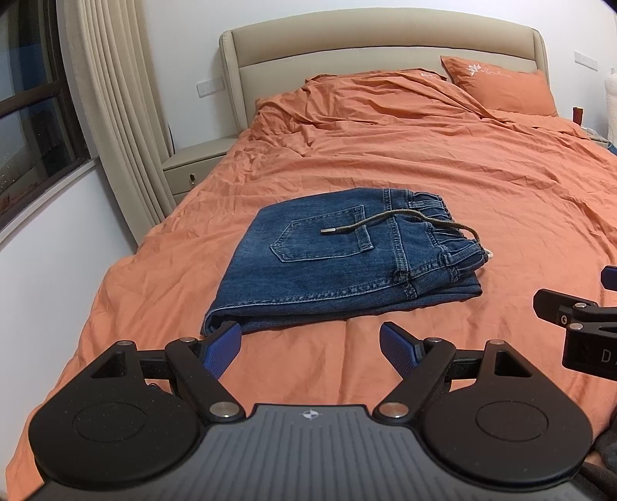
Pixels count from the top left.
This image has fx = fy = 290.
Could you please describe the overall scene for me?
This is a bedroom with a large made-up bed, a padded headboard, and a folded garment lying on the covers. A window with a curtain and a small bedside cabinet are on the left. Black robotic grippers with blue tips reach in from the bottom and right edges of the view.
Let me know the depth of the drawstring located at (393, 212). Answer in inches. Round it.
~16 inches
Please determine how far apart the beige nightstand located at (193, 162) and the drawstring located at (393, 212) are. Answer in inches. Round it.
~50 inches
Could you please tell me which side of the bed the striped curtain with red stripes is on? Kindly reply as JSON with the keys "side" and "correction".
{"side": "left", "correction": "The curtain is plain beige, without red stripes."}
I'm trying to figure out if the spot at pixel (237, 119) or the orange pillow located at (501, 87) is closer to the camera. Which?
the orange pillow located at (501, 87)
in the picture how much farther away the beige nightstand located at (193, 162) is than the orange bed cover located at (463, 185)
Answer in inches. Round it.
~32 inches
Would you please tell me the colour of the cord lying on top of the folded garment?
Olive or brownish green
